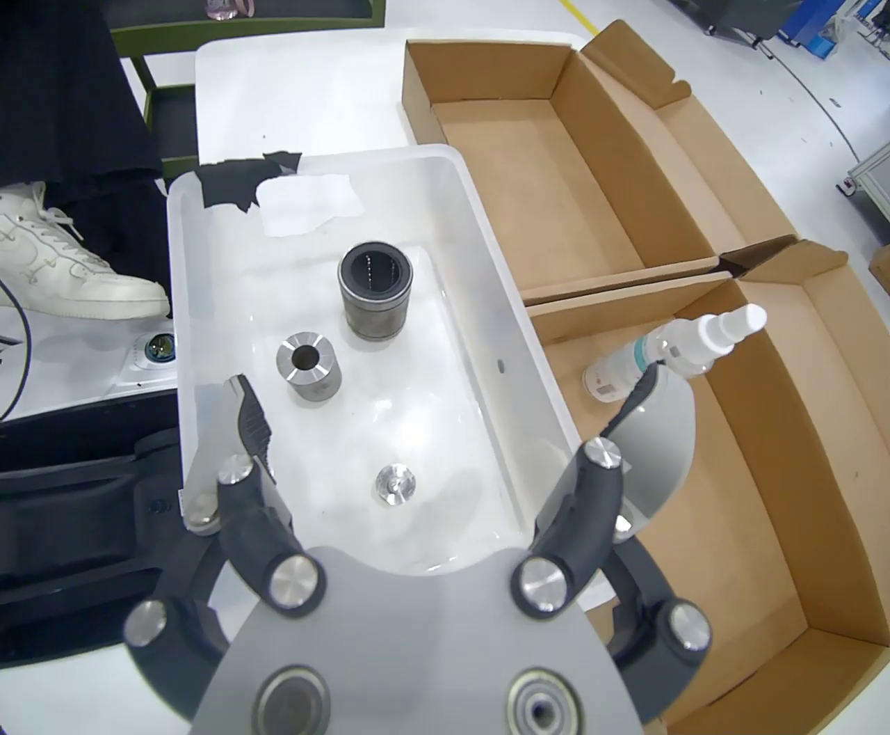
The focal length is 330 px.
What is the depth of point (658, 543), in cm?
25.2
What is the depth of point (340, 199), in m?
0.252
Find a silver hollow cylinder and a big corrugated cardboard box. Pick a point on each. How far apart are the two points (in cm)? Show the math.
Silver hollow cylinder: at (307, 363), depth ≈ 23.1 cm
Big corrugated cardboard box: at (774, 532), depth ≈ 26.7 cm
Difference in the image plane ≈ 42.4 cm
Depth difference = 26.7 - 23.1 = 3.6 cm
Straight-line distance = √(difference in the image plane² + depth difference²) = √(42.4² + 3.6²) = 42.6 cm
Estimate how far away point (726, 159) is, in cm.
43.1
